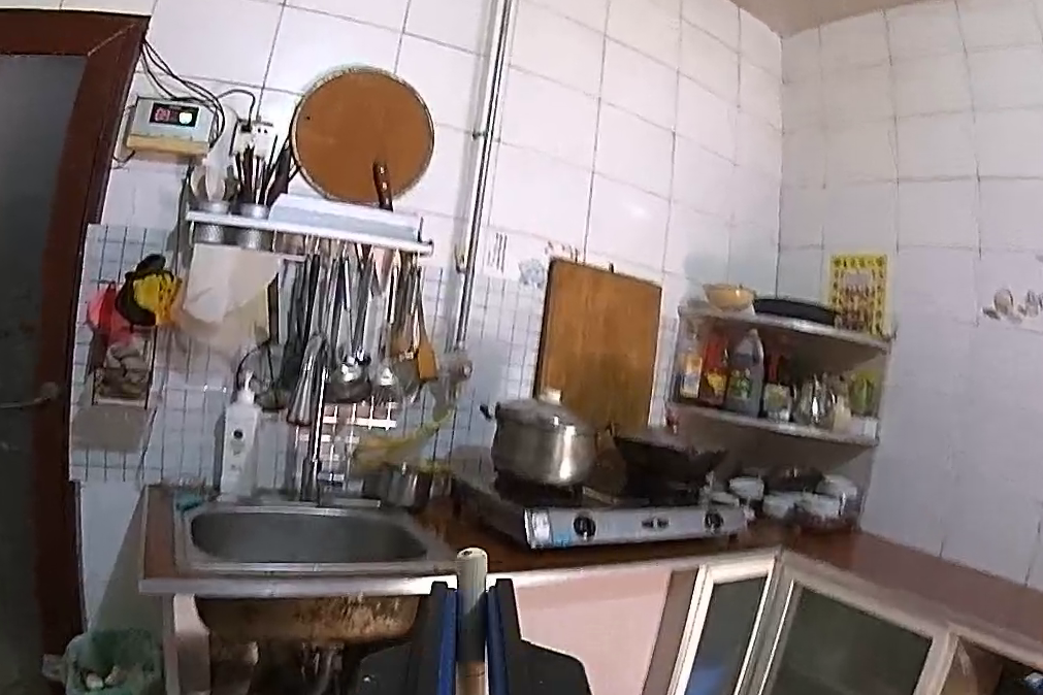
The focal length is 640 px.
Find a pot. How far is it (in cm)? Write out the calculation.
Pixel: (541, 441)
Edges: (491, 451), (595, 431)
Span in pixels = sqrt((595 - 491)^2 + (451 - 431)^2) = 106 px
Actual span ≈ 23.8 cm
Distance = focal length * actual span / span in pixels = 640 * 23.8 / 106 = 143.7 cm
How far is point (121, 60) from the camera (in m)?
1.142
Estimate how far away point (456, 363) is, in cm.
159.6
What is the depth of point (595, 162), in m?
1.776
